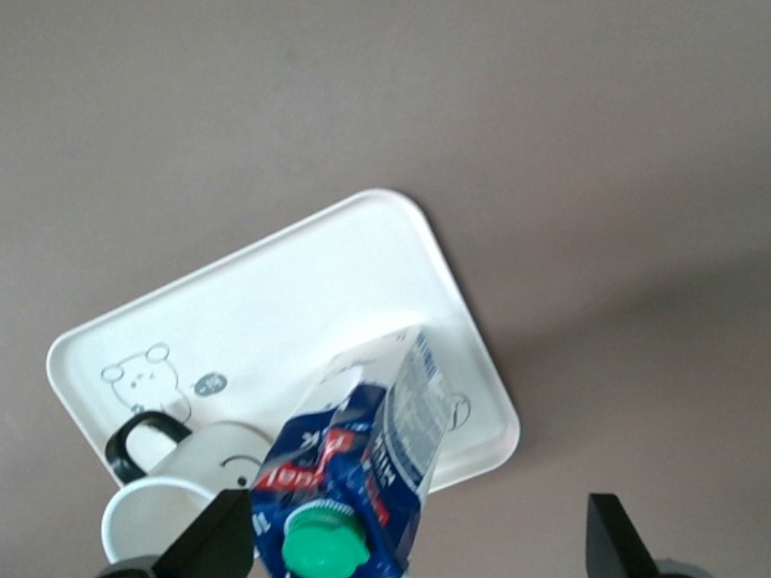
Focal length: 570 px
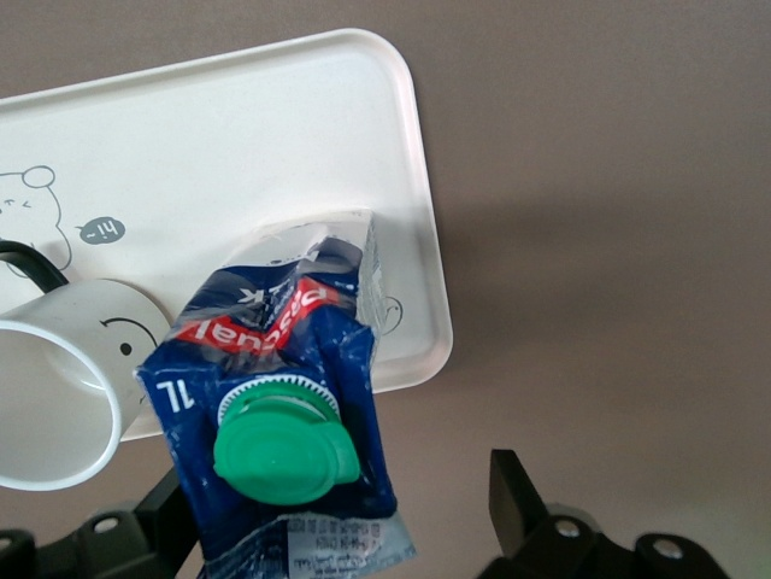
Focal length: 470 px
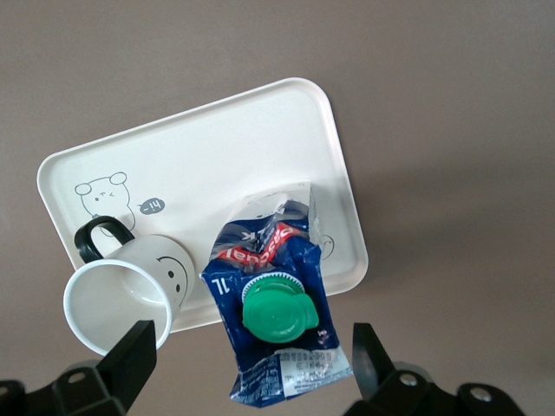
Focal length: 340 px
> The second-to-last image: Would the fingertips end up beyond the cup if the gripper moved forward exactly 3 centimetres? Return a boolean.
false
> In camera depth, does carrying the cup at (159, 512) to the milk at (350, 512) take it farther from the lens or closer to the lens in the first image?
closer
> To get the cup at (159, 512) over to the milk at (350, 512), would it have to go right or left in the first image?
right
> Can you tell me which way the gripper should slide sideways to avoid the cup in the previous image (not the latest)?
right
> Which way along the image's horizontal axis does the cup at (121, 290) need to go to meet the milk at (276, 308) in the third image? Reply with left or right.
right
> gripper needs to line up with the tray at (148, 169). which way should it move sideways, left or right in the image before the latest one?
left
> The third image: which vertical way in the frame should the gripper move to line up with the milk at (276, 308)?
up
